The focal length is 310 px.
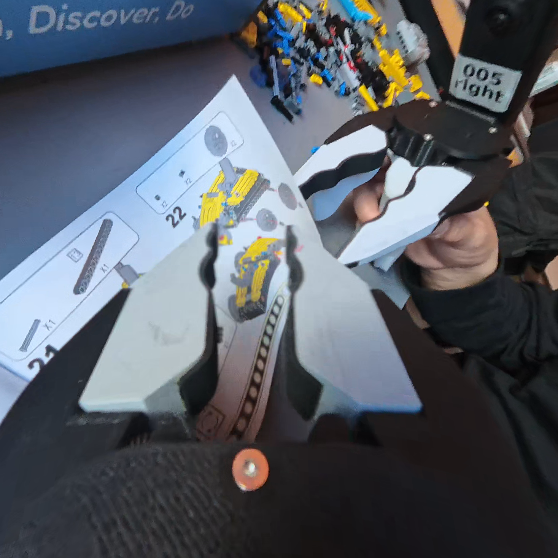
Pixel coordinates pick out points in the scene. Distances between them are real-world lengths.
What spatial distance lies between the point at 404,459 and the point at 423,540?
0.49 inches

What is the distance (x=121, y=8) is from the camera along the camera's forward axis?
11.6cm

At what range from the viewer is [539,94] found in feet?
8.214

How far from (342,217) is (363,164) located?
0.083m

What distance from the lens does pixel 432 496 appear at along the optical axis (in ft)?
0.171

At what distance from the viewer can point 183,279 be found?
95 millimetres

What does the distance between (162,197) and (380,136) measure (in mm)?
150

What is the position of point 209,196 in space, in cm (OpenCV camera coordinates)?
(-4.1, -4.9, 17.1)

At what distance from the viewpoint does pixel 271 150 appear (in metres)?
0.173

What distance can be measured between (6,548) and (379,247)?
0.160 metres

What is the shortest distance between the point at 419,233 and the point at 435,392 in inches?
4.61

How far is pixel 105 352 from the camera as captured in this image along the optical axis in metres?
0.072

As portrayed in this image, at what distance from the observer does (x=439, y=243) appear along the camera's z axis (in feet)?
0.810

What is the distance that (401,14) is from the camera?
1.995 feet

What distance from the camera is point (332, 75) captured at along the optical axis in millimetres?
323

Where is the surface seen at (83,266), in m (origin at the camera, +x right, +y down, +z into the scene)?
(-0.082, -0.006, 0.121)

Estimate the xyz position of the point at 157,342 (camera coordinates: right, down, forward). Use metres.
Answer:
(-0.031, 0.015, 0.075)

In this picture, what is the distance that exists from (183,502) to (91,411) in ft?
0.092
